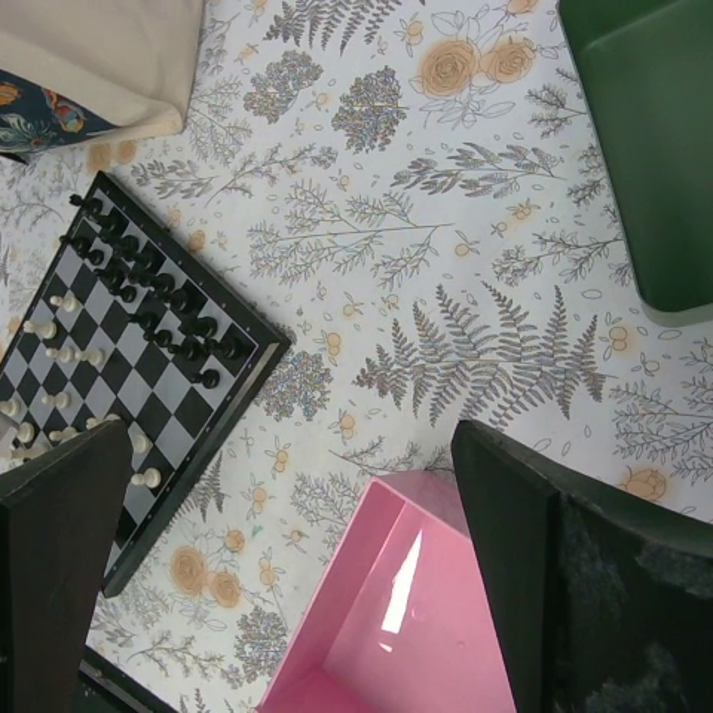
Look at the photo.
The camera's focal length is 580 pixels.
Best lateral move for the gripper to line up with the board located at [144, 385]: left.
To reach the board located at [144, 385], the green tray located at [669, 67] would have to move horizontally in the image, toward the left.
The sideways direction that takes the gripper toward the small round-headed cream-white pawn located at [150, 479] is left.
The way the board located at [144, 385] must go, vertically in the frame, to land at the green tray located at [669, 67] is up.
